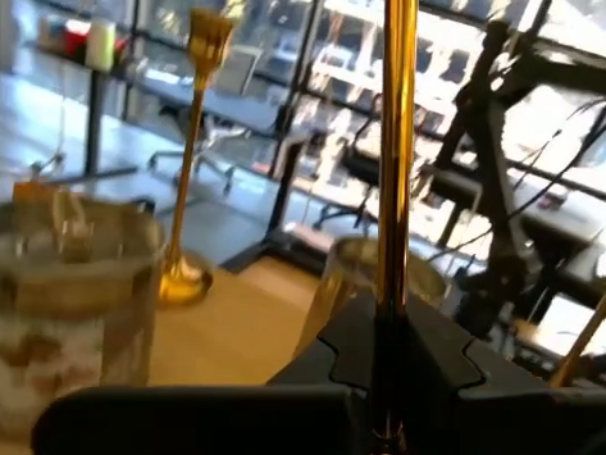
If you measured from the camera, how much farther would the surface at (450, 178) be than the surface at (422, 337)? About 0.97 m
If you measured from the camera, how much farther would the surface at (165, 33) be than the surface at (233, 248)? About 1.25 m
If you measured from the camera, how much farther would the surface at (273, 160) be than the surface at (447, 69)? About 0.62 m
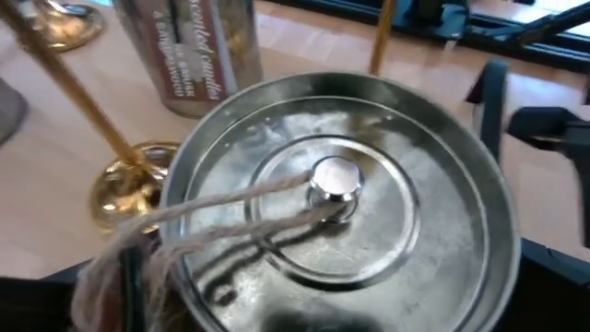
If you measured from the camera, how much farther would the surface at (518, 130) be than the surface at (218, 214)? About 0.18 m
